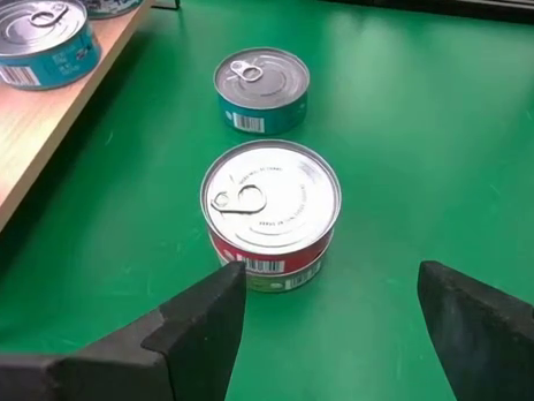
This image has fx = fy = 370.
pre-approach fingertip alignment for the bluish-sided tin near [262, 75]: 45 mm to the left, 55 mm up
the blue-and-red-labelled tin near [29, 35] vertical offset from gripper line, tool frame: 86 mm up
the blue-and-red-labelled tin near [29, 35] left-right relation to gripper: left
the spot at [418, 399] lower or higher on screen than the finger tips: lower
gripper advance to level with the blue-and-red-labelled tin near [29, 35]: 217 mm
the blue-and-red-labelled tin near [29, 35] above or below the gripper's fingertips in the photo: above
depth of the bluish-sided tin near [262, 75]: 338 mm
